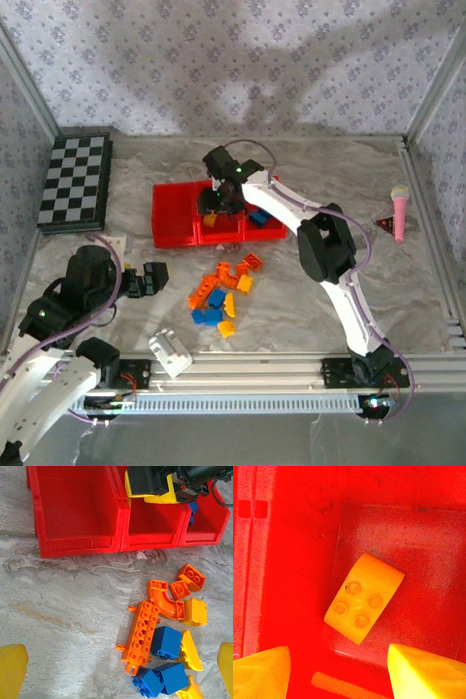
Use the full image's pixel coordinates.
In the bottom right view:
Prompt: Side of the yellow brick near (363, 597) with respect to the end effector: left or right? Tell me briefly.
Response: Right, no doubt.

Prompt: How much up-down offset separates the yellow brick near (363, 597) from the TCP's approach line in the tool frame (inches)? Tell me briefly.
Response: Around 0.5 in up, I think.

Prompt: How far must you still advance to be level with the yellow brick near (363, 597) (inches)? Tell me briefly.
Response: Still 1.4 in.

